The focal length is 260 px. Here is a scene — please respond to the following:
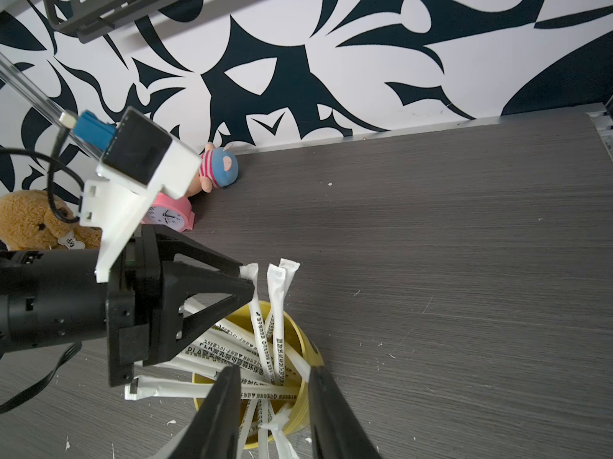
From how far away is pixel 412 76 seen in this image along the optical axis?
46.3 centimetres

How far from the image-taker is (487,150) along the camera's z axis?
462 millimetres

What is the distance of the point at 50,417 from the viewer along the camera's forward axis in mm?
418

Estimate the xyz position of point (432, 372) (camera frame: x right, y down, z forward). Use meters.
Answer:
(0.149, 0.161, 0.328)

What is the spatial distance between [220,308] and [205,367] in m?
0.068

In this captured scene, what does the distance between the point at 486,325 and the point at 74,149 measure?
3.334 feet

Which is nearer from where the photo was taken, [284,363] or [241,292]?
[241,292]

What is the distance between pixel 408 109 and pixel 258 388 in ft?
1.641

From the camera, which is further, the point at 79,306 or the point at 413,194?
the point at 413,194

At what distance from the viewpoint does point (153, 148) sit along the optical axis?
13.4cm

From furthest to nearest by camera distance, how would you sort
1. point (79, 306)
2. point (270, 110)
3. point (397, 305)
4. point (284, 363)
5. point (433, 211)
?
point (270, 110) → point (433, 211) → point (397, 305) → point (284, 363) → point (79, 306)

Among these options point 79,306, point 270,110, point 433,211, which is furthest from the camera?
point 270,110

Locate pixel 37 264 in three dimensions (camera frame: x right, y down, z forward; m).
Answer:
(-0.165, 0.020, 0.140)

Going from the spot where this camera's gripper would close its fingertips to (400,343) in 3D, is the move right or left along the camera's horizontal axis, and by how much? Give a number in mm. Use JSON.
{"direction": "right", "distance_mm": 129}

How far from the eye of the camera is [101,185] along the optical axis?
0.142m

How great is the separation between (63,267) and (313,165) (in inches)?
18.13

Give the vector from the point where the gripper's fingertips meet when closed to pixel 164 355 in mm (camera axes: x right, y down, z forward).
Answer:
(-86, 28, 69)

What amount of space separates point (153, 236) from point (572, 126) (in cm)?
60.2

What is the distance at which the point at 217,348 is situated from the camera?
9.33 inches

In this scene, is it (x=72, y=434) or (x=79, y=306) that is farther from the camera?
(x=72, y=434)

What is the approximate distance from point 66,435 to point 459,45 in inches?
34.34

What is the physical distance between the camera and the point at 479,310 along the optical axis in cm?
34.9

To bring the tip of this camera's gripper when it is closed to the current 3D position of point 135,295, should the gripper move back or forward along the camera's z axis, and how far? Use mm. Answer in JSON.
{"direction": "forward", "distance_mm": 54}

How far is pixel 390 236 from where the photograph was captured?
428mm

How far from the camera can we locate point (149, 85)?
54.9 cm

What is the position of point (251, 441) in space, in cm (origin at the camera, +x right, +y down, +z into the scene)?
(-1.5, 5.3, 6.7)

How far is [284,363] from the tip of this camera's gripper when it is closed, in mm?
161
